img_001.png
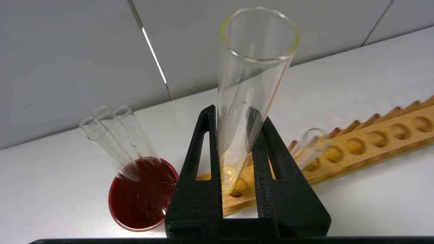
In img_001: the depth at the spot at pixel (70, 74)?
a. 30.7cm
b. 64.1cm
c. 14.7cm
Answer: a
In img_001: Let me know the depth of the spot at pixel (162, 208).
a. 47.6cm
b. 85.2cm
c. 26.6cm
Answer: c
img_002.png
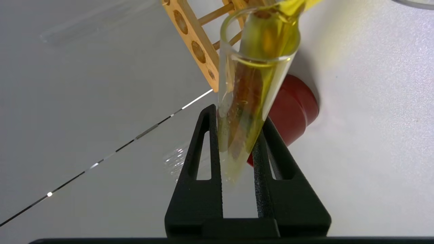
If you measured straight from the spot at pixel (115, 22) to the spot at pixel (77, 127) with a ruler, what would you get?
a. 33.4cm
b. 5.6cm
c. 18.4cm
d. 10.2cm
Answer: c
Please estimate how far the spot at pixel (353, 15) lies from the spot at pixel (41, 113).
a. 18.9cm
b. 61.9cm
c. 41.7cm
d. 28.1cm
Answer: c
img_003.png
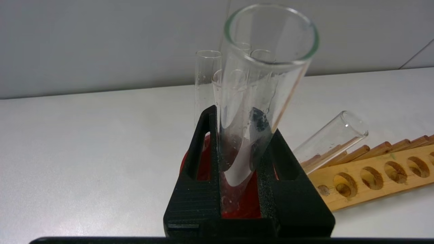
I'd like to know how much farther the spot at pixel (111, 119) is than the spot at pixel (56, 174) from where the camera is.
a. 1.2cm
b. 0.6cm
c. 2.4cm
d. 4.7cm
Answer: d
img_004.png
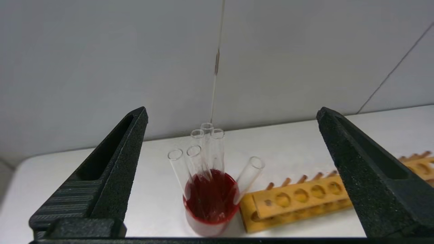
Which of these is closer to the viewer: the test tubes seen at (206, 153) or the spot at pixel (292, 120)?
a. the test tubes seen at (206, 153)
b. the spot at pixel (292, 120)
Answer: a
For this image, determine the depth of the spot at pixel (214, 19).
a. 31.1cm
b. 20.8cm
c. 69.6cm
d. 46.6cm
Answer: a
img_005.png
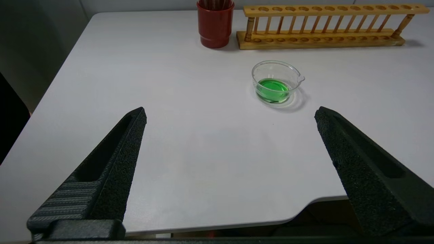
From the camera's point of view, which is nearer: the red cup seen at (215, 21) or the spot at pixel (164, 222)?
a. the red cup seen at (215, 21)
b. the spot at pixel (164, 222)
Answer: b
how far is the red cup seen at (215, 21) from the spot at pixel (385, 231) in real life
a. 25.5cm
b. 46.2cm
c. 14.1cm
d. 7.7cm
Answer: b
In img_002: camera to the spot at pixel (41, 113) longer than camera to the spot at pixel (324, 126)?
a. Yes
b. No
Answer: a
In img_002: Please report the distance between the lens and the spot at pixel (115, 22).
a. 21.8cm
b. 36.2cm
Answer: b
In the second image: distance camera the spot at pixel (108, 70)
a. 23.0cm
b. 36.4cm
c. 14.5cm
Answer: b
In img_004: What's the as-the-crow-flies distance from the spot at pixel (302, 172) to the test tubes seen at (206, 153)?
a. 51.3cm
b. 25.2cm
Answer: b
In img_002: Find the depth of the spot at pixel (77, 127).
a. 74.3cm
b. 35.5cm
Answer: b
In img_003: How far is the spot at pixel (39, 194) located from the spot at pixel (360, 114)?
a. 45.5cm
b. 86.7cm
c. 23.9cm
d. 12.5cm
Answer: a
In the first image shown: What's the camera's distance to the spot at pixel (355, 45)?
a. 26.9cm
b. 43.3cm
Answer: b
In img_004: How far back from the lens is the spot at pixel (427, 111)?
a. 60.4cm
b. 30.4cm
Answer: a
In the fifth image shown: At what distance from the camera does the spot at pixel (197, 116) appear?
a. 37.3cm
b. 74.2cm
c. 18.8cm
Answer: a
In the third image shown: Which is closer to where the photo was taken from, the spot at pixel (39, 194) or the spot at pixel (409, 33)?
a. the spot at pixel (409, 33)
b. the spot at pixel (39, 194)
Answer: b
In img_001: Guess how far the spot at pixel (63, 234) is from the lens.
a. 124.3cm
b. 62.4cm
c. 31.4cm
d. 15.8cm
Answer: c
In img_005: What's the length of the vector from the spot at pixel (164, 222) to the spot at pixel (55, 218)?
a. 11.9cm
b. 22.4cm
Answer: b
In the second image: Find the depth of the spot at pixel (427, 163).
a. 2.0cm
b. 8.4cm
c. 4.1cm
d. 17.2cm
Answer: d
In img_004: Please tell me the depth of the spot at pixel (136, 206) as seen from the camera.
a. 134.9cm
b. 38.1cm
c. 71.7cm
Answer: b
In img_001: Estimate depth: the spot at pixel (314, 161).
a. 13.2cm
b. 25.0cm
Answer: b
